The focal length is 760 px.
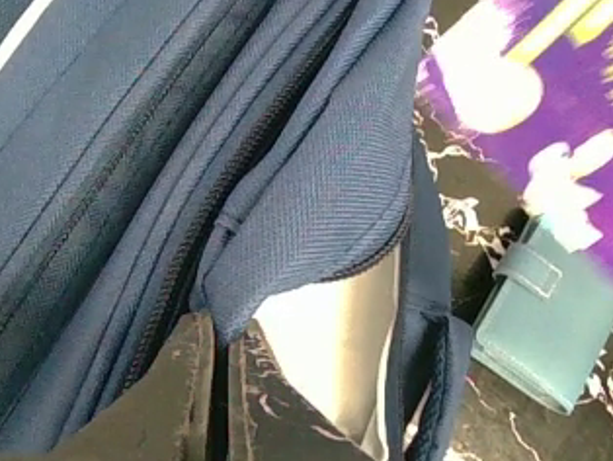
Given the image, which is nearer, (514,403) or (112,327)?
(112,327)

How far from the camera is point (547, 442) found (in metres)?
0.455

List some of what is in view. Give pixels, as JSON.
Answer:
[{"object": "bag", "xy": [32, 86]}]

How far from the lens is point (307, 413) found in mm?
93

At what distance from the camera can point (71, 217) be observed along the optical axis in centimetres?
15.9

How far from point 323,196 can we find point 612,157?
14.4 centimetres

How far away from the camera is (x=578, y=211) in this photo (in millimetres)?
262

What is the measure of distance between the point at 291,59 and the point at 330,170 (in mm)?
29

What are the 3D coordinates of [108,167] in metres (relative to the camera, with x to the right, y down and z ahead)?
(-0.042, -0.014, 0.159)

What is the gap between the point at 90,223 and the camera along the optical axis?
0.531 ft

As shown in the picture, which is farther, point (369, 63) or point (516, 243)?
point (516, 243)

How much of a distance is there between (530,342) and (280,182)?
317 mm

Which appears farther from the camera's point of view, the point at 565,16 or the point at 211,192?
the point at 565,16

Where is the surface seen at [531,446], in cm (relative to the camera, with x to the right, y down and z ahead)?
(12.9, 12.4, 45.2)

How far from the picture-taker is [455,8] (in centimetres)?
48.6

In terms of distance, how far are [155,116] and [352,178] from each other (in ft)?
0.146

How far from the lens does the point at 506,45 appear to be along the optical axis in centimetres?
27.2

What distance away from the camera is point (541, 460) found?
0.453 m
